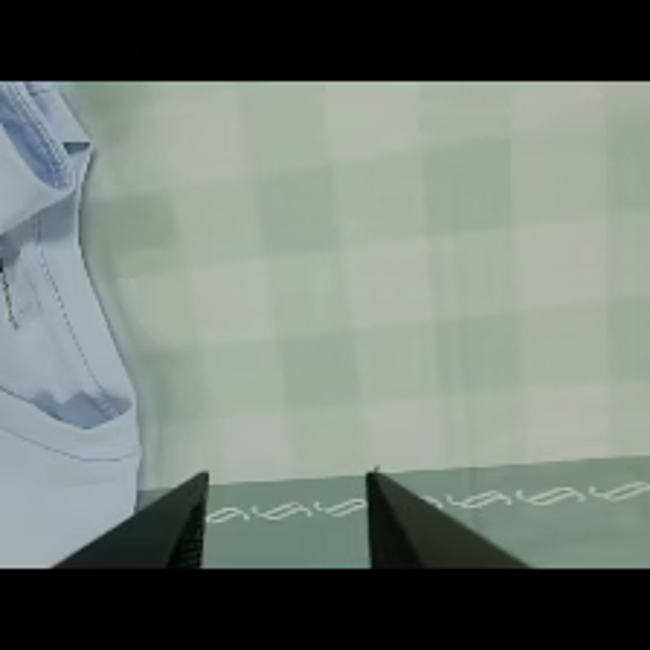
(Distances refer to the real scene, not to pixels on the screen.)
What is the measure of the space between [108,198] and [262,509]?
0.618 feet

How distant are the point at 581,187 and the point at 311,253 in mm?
130

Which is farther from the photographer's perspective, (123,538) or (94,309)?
(94,309)

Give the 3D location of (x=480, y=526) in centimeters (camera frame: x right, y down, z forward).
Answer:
(11.0, 9.1, 36.8)

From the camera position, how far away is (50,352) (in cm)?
36.9

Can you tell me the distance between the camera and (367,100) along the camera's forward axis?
313 mm

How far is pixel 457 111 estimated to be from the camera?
309mm

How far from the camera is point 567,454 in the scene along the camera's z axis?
0.35 metres

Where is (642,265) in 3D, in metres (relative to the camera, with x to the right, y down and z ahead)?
(0.173, -0.046, 0.320)

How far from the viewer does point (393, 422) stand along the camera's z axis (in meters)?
0.36

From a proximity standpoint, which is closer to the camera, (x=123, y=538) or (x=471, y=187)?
(x=123, y=538)

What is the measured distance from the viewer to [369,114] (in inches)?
12.37

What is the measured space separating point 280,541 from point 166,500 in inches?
8.89

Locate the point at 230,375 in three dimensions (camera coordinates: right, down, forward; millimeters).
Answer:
(-28, 8, 360)

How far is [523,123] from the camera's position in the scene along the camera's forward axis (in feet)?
1.01

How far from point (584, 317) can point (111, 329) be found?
24.5 cm

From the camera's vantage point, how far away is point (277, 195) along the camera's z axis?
0.33m

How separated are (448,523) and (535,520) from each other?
23.6 cm

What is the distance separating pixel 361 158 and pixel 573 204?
0.10 metres

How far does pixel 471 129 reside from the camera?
12.23 inches

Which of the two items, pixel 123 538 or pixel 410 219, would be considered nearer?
pixel 123 538
